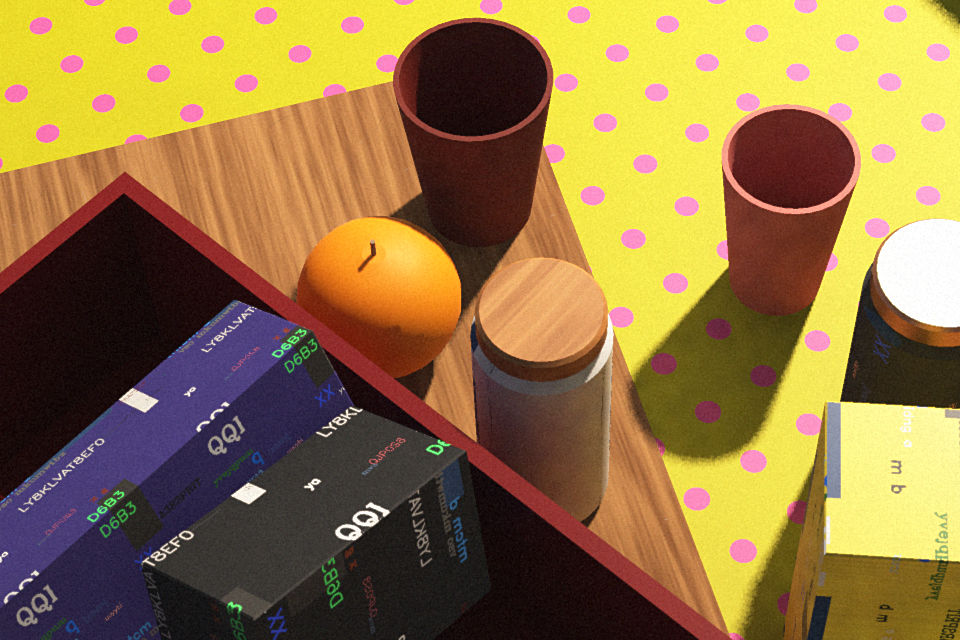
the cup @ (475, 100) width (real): 7.3 cm
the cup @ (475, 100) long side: 11.9 cm
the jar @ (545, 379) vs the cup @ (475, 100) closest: The jar
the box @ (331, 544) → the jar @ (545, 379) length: 14.5 cm
